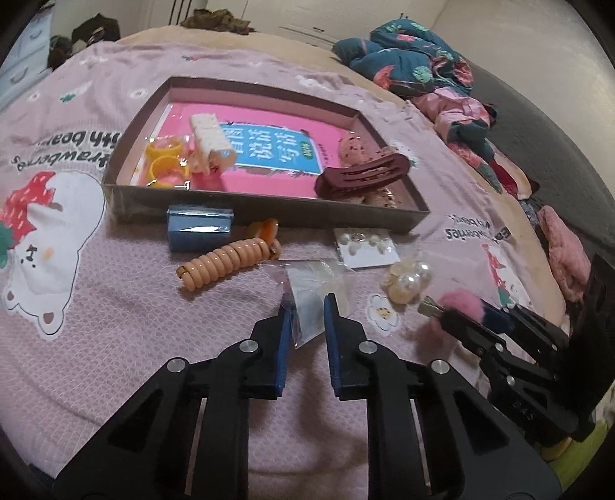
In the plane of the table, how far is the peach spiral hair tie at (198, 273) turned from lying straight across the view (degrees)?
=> 39°.
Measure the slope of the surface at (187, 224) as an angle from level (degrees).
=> 12°.
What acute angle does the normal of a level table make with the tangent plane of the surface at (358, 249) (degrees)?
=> 81°.
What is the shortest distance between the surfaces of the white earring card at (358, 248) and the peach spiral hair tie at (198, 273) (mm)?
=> 56 mm.
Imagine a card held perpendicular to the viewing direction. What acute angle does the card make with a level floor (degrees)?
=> 40°.
